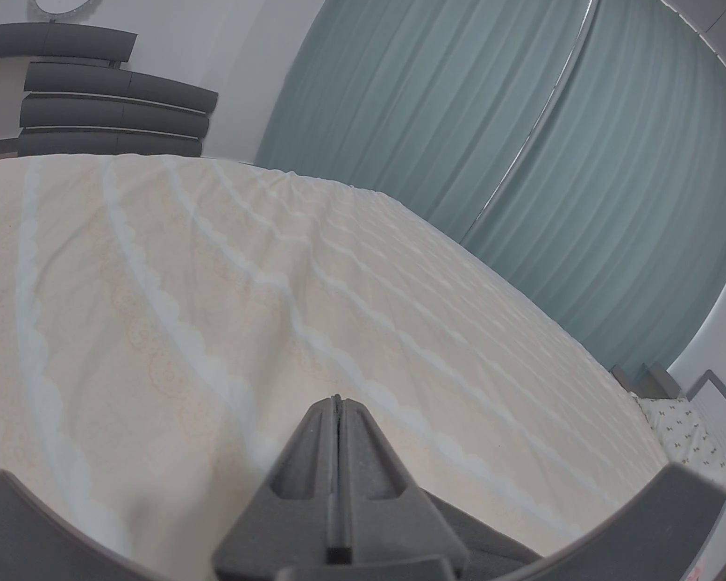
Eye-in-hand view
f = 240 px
Operator: Which is further off, the surface at (348, 152) or the surface at (302, 321)?
Robot: The surface at (348, 152)
Operator: Which is nearer to the camera, would you say: the surface at (217, 71) or the surface at (168, 91)?
Robot: The surface at (168, 91)
Operator: Compute the depth of the surface at (195, 261) in camera coordinates. In millimetres, please.
Robot: 151 mm
Operator: Find the distance between the surface at (273, 188) and the camera. In millimetres, please.
Robot: 342 mm
Operator: Can you estimate how far the surface at (273, 188) is from the surface at (348, 152)? In millimetres, please.
Robot: 1337 mm
